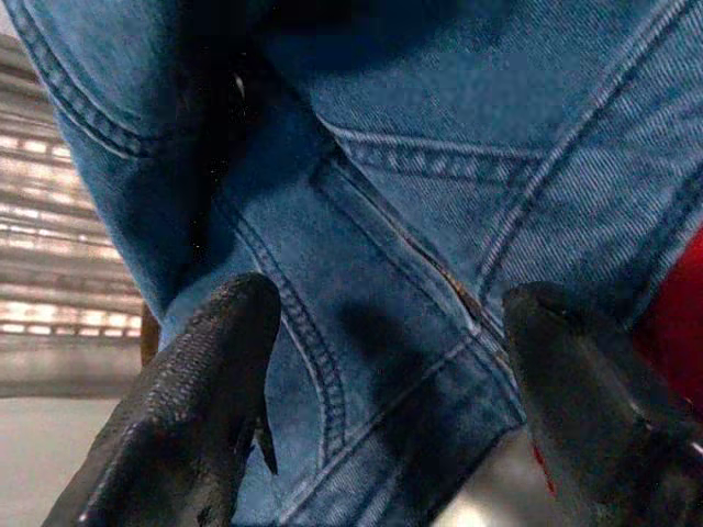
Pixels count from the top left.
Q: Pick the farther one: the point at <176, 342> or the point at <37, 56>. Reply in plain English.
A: The more distant is the point at <37, 56>.
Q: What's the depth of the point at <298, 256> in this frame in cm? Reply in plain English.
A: The point at <298, 256> sits about 14.1 cm away.
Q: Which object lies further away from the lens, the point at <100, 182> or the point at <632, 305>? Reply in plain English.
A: The point at <100, 182> sits farther back.
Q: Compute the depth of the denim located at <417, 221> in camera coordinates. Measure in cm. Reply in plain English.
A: 12.3 cm from the camera.
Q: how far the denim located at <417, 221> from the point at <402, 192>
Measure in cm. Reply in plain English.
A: About 0.9 cm, straight-line.
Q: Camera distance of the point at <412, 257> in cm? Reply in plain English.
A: 13.2 cm from the camera.
